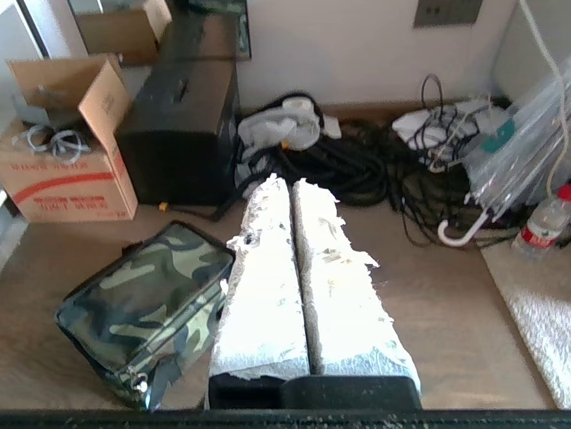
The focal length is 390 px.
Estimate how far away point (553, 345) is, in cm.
72.9
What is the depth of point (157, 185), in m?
0.99
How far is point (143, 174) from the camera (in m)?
0.97
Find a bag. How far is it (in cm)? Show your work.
Pixel: (137, 316)
Endpoints: (95, 370), (211, 237)
Size in the image = √((211 - 95)² + (370 - 237)²) = 176 px
True size ≈ 29.7 cm
Distance from the camera = focal length · true size / size in the image = 390 · 29.7 / 176 = 65.8 cm
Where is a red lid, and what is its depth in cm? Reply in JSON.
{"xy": [567, 194], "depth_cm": 72.6}
